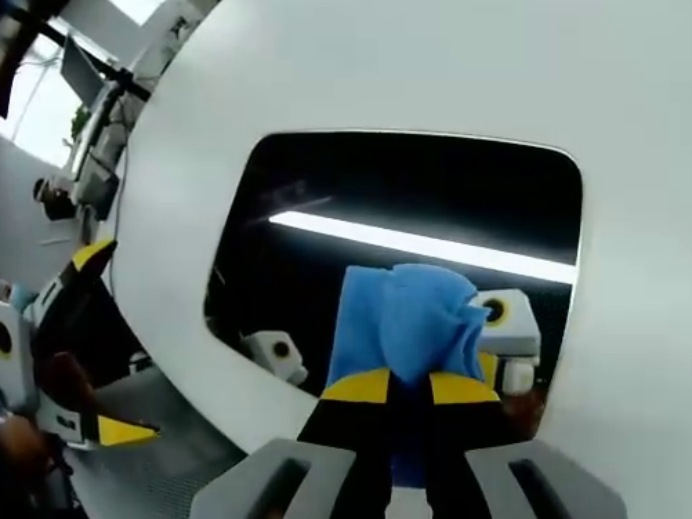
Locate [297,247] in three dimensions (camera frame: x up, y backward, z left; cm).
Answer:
(0.7, -17.6, 3.0)

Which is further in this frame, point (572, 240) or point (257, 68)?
point (257, 68)

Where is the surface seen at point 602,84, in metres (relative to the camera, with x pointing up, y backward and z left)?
(0.110, -0.102, -0.157)

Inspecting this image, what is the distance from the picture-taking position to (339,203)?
16.7cm

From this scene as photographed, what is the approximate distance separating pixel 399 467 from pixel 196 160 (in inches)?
12.41

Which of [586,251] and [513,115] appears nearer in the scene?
[586,251]

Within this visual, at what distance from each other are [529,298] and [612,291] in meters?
0.046

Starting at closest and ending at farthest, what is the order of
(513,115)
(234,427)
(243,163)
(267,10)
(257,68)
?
(513,115), (234,427), (243,163), (257,68), (267,10)

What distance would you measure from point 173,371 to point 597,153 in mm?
373

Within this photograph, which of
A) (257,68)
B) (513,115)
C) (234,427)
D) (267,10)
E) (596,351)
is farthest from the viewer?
(267,10)

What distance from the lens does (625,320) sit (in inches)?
3.47

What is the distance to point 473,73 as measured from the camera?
0.480ft

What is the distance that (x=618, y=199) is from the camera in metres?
0.097

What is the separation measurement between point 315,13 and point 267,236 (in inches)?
10.78

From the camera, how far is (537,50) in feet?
0.414

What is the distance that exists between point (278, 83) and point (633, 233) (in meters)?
0.298

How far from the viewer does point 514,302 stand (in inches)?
4.49

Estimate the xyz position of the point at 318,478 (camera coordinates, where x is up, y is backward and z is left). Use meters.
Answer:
(-0.050, -0.052, 0.009)

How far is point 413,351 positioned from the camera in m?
0.103

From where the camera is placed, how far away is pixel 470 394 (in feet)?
0.276

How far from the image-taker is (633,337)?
84mm

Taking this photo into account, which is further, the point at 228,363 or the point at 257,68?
the point at 257,68

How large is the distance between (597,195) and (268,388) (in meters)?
0.226
